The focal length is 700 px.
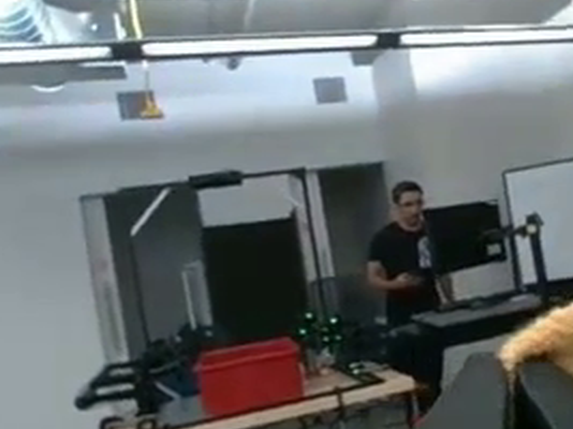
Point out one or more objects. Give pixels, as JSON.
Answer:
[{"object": "person", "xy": [404, 273]}]

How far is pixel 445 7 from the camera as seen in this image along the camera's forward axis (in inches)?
178.56

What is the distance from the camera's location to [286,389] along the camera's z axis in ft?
10.72

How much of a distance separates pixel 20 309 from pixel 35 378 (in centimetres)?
48.4

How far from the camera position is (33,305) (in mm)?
5214

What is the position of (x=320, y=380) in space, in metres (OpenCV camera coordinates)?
(0.170, 0.806, 3.372)

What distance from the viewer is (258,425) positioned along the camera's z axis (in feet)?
10.07

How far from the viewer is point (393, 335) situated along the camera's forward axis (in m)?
3.40

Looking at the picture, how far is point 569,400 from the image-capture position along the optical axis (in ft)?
0.25

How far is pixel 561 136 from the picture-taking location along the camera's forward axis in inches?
181.40

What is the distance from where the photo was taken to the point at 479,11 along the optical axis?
14.856 feet

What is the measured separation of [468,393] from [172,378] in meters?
3.70

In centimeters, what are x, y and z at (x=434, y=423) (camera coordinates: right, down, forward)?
(1.6, 2.3, 7.3)
